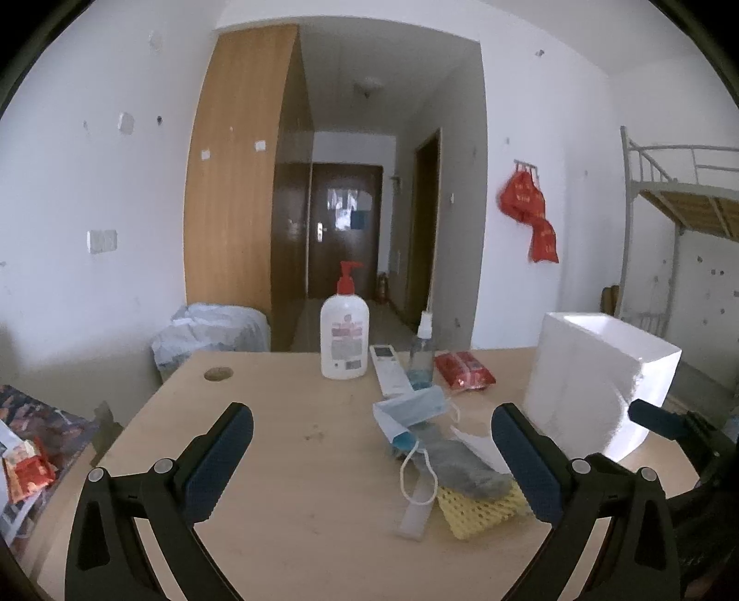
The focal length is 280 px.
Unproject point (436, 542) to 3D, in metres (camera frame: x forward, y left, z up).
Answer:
(0.193, -0.058, -0.198)

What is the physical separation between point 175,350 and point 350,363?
110.9cm

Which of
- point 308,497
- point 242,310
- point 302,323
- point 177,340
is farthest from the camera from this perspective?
point 302,323

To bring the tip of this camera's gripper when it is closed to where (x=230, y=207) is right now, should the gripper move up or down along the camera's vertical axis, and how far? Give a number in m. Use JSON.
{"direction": "up", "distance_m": 0.703}

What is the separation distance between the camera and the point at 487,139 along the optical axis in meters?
1.41

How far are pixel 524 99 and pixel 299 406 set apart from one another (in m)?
2.24

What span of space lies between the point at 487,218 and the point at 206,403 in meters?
1.71

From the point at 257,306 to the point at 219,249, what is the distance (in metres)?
0.43

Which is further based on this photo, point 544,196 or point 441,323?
point 441,323

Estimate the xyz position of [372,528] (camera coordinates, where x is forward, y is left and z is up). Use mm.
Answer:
(211, 0, -190)

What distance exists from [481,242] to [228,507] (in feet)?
5.85

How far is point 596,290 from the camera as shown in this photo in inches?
72.42

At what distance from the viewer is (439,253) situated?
2301mm

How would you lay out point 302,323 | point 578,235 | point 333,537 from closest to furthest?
point 333,537, point 578,235, point 302,323

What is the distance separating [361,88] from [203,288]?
2.43 meters

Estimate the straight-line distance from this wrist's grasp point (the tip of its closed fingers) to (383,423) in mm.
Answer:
180

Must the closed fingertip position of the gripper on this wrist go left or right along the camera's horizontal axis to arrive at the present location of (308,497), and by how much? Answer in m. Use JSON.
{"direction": "left", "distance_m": 0.063}

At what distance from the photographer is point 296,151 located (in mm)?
2077

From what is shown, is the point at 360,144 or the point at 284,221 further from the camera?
the point at 360,144

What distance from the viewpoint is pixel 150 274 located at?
3.635 ft

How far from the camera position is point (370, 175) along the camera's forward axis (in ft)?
12.31

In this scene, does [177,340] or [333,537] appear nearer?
[333,537]

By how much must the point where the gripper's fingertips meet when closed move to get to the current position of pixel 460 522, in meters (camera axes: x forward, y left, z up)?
(0.064, -0.078, -0.141)

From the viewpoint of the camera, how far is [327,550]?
0.18 m

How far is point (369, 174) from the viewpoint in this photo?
374.5 cm

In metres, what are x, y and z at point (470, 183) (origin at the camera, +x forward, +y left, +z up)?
(1.689, -0.676, 0.939)

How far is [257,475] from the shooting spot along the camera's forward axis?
0.26 m
